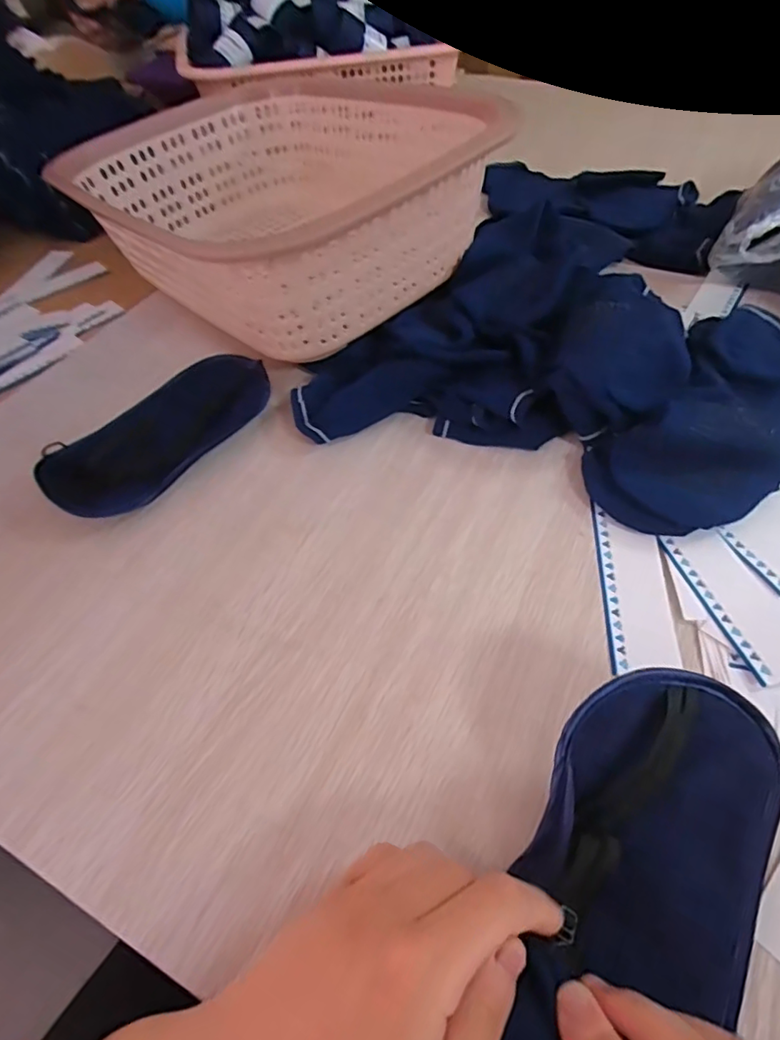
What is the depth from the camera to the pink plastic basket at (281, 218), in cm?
50.8
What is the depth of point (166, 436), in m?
0.390
